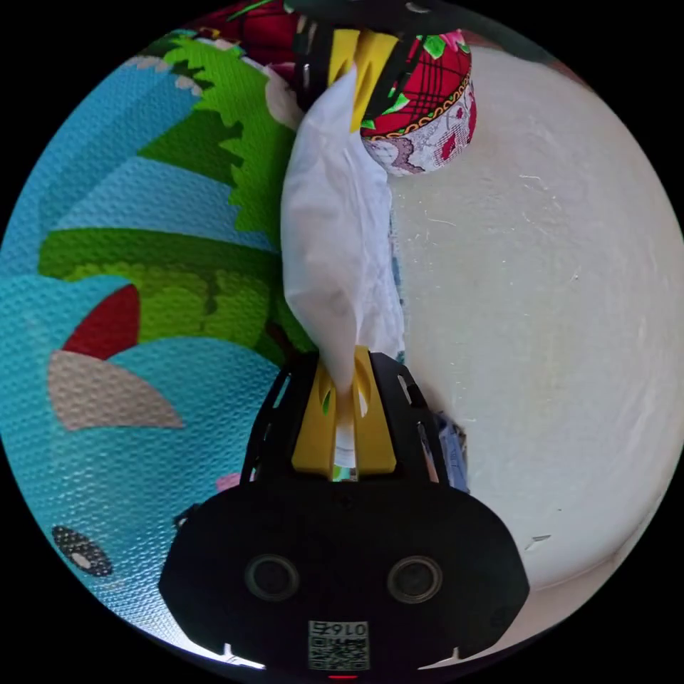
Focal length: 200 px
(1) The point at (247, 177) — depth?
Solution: Roughly 3.0 inches
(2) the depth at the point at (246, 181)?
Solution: Roughly 3.0 inches
